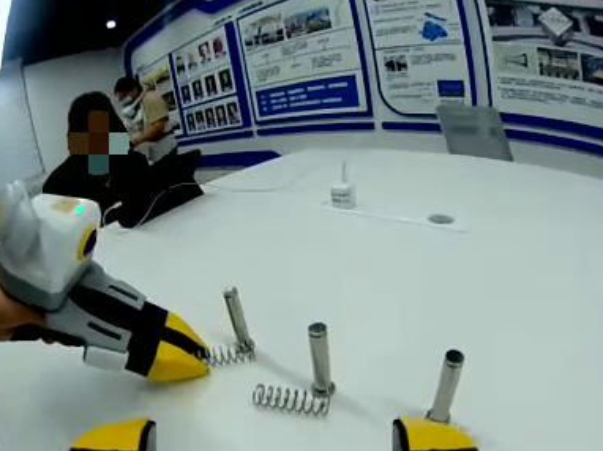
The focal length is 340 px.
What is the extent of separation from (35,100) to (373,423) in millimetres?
4994

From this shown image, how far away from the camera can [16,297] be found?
0.159 meters

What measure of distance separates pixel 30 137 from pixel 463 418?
16.123 ft

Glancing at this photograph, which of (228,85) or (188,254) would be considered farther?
(228,85)

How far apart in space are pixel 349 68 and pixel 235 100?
1.274 metres

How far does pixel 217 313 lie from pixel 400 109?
85.86 inches

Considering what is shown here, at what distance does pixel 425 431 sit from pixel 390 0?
2.423 metres

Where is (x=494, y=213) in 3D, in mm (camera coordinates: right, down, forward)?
(319, -28, 484)

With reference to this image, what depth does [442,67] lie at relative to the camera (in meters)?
1.824

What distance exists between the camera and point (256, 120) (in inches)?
118.03

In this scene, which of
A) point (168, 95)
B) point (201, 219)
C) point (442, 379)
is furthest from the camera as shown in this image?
point (168, 95)

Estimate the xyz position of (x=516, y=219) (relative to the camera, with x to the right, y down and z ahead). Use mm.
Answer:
(344, -19, 451)

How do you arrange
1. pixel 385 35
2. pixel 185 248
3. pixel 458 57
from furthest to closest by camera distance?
pixel 385 35, pixel 458 57, pixel 185 248

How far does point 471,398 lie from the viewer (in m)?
0.183

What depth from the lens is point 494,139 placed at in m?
1.317

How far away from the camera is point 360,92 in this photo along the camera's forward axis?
2.272m

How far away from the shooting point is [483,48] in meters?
1.596

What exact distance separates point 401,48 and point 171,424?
2.333 m

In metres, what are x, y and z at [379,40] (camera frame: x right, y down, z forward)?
(0.552, -1.290, 1.998)

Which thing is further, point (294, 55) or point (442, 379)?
point (294, 55)

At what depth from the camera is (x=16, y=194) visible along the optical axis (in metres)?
0.148

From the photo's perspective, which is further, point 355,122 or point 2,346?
point 355,122

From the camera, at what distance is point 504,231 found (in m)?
0.418
